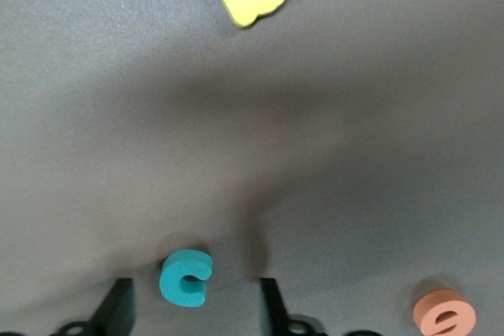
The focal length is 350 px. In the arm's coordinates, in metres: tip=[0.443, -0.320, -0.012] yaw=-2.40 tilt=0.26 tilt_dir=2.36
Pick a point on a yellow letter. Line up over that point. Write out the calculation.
Yellow letter: pixel (244, 5)
Where the gripper would land: (195, 295)
Error right in the picture ≈ 0.022 m
Error up in the picture ≈ 0.123 m
Picture right, in the arm's axes = (cos(yaw), sin(yaw)) = (cos(-2.40), sin(-2.40)) = (-0.737, -0.675)
Picture up, in the arm's axes = (-sin(yaw), cos(yaw)) = (0.675, -0.737)
Move = error right × picture right + error up × picture up = 0.022 × (-0.737, -0.675) + 0.123 × (0.675, -0.737) = (0.067, -0.106) m
New position = tip + move = (0.443, -0.320) + (0.067, -0.106) = (0.510, -0.426) m
Length of the move = √(0.067² + (-0.106)²) = 0.125 m
Lined up before moving (within 0.02 m)? 0.125 ≥ 0.02, so no
